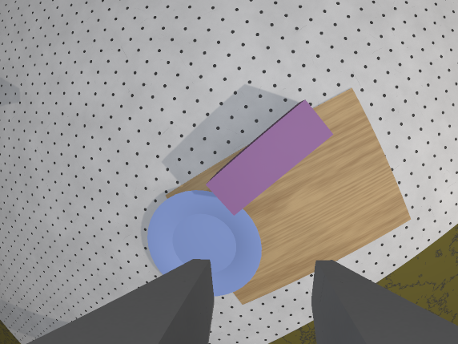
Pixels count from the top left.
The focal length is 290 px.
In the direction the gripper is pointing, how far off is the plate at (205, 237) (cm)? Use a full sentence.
The axial distance from the jaws to the plate at (205, 237) is 32.0 centimetres.

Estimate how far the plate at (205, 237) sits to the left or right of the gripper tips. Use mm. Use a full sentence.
With respect to the gripper tips, the lateral displacement of the plate at (205, 237) is 90 millimetres to the left.

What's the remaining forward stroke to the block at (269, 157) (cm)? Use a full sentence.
The block at (269, 157) lies ahead of the gripper tips, along the gripper axis, by 25.1 centimetres.

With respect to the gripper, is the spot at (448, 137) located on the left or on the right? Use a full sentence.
To center on the spot at (448, 137), the arm must translate right.

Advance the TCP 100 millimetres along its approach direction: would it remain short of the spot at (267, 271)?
yes

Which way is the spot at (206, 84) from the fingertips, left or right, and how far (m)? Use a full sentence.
The lateral offset of the spot at (206, 84) from the gripper fingertips is 0.080 metres to the left.

